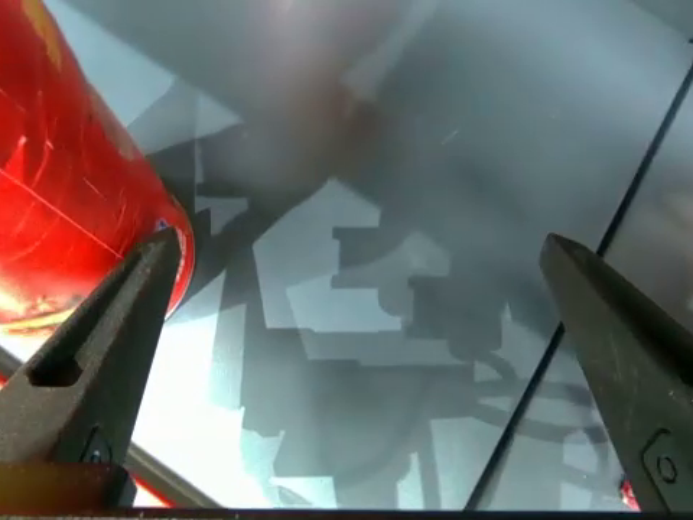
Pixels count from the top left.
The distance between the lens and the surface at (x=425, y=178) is 8 inches.
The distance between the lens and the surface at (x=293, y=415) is 7 inches.
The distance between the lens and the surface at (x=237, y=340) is 7 inches.
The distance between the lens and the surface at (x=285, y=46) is 9 inches.
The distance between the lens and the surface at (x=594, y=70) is 9 inches.
